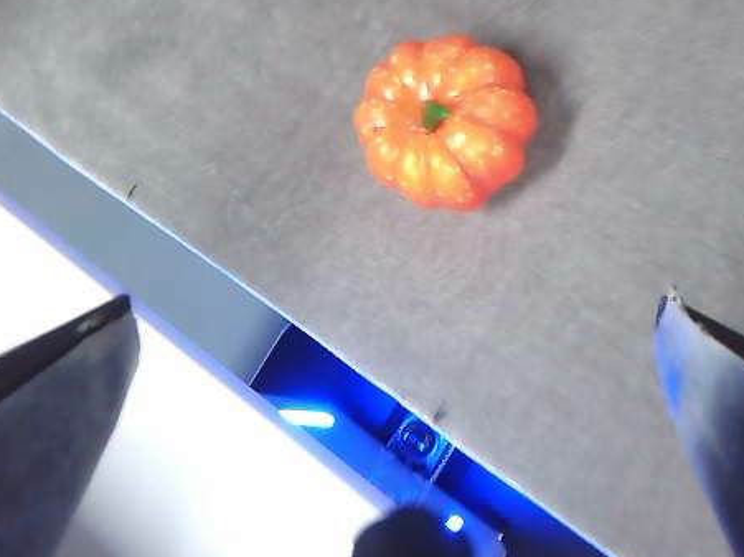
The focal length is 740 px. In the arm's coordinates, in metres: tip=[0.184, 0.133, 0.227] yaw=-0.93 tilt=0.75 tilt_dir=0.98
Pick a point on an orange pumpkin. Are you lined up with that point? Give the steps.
Orange pumpkin: pixel (446, 112)
Going straight down, the gripper lands at: (539, 383)
Error right in the picture: about -0.029 m
Error up in the picture: about 0.112 m
Picture right, in the arm's axes = (cos(yaw), sin(yaw)) = (cos(-0.93), sin(-0.93)) = (0.598, -0.802)
Picture up, in the arm's axes = (-sin(yaw), cos(yaw)) = (0.802, 0.598)
Move = error right * picture right + error up * picture up = -0.029 * (0.598, -0.802) + 0.112 * (0.802, 0.598) = (0.072, 0.090) m
Target = tip + move = (0.184, 0.133) + (0.072, 0.090) = (0.256, 0.223) m
Distance to move = sqrt(0.072^2 + 0.090^2) = 0.115 m
Lined up (within 0.02 m)? 0.115 >= 0.02, so no
